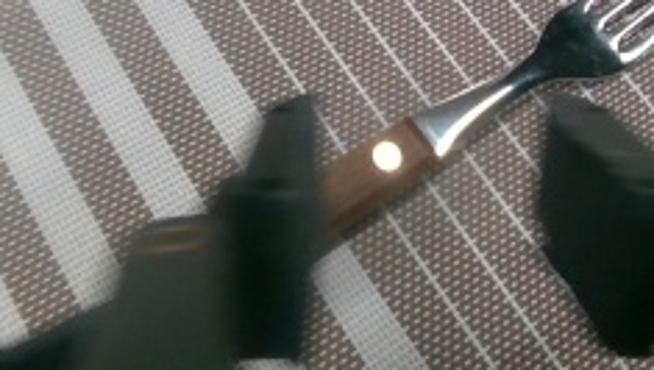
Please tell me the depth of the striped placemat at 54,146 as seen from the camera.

15.1 centimetres

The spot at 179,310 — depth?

6.7 centimetres

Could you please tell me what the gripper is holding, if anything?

Nothing is held firmly

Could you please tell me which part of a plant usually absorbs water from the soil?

The roots usually absorb water from the soil.

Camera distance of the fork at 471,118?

15.2 centimetres

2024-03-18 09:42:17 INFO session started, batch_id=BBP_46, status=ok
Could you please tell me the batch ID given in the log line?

The batch ID is BBP_46.

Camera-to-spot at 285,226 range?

7.9 centimetres

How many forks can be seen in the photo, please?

There is one fork in the photo.

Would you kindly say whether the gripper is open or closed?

It is open

